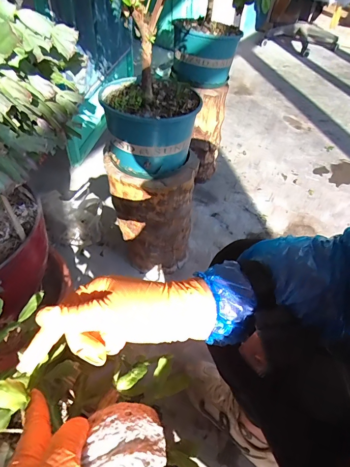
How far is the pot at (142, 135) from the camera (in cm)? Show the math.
Endpoints: (99, 102), (202, 102)
True size ≈ 22.0 cm
Apparent size = 202 - 99 = 103 px
Focal length ≈ 320 px
Depth = focal length · true size / apparent size = 320 · 22.0 / 103 = 68.3 cm
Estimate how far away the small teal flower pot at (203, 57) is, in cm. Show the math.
Endpoints: (173, 34), (243, 34)
True size ≈ 20.3 cm
Apparent size = 243 - 173 = 70 px
Depth = focal length · true size / apparent size = 320 · 20.3 / 70 = 92.8 cm
